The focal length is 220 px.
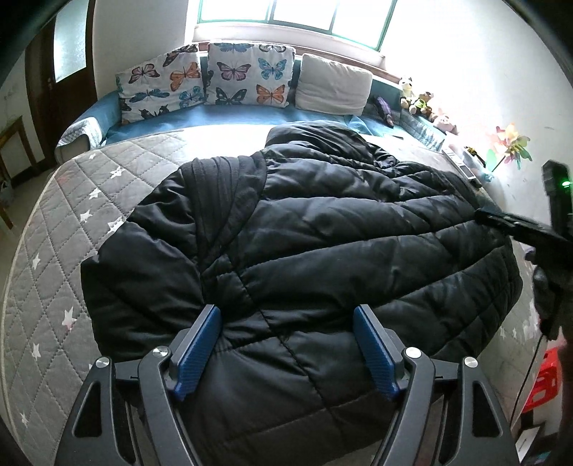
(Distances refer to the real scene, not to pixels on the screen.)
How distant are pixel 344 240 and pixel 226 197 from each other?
0.287 ft

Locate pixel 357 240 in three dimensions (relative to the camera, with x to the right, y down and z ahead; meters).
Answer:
(0.050, -0.005, 0.149)

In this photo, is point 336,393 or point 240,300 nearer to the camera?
point 336,393

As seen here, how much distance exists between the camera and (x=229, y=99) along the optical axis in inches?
55.18

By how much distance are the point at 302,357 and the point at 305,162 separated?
156 millimetres

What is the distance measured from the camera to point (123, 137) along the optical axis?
3.380 feet

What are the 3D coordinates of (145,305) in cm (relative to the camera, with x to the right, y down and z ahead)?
(-8.3, 3.5, 10.7)

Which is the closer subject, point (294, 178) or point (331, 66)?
point (294, 178)

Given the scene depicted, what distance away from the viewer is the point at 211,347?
0.333 feet

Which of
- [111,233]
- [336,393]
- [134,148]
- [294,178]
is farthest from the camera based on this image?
[134,148]

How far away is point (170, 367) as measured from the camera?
0.066 m

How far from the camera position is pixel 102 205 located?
249 mm

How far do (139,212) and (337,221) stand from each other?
0.143 m

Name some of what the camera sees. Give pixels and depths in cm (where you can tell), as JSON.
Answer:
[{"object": "red stool", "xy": [544, 380]}, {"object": "grey star-patterned bed cover", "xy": [54, 251]}, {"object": "pinwheel", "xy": [512, 147]}, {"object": "large black quilted puffer jacket", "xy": [322, 251], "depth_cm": 13.9}, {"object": "white pillow", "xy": [333, 86], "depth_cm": 150.7}]

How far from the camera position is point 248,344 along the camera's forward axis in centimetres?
11.0

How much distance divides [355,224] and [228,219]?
0.290 ft

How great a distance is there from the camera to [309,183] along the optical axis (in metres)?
0.172

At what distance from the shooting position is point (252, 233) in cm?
14.1
